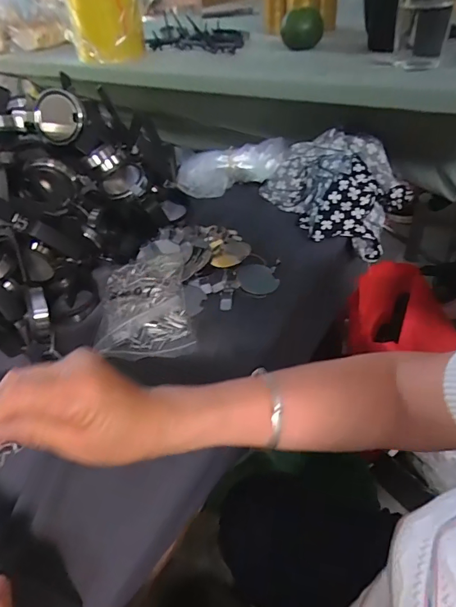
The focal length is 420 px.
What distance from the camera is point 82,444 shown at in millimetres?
263

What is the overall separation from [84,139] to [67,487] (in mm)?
460

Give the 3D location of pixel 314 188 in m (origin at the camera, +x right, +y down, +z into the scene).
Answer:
(0.132, -0.176, 0.643)

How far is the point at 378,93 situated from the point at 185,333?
39.0 cm

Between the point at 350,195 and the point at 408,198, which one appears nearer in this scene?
the point at 350,195

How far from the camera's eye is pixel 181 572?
618mm

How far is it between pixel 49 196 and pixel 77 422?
0.423 metres

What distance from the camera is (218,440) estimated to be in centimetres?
31.2

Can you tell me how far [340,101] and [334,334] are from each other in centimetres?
35.8

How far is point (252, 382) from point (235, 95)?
515 mm

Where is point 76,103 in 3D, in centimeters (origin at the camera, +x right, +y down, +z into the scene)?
(-20.2, -26.7, 56.1)

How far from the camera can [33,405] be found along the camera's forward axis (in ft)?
0.812

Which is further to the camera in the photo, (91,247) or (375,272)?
(375,272)

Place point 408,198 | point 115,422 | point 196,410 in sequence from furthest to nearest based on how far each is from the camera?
point 408,198
point 196,410
point 115,422

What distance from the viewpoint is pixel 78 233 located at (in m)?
0.551

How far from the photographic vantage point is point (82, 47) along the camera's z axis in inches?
30.33

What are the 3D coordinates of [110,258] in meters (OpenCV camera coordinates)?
(-0.161, -0.061, 0.579)

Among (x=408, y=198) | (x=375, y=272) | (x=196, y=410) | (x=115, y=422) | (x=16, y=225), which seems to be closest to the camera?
(x=115, y=422)

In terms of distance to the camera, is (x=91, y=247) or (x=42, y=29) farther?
(x=42, y=29)

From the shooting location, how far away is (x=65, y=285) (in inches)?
21.32

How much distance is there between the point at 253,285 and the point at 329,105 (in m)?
0.292

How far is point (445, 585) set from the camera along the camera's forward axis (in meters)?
0.218

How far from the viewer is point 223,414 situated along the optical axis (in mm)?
312
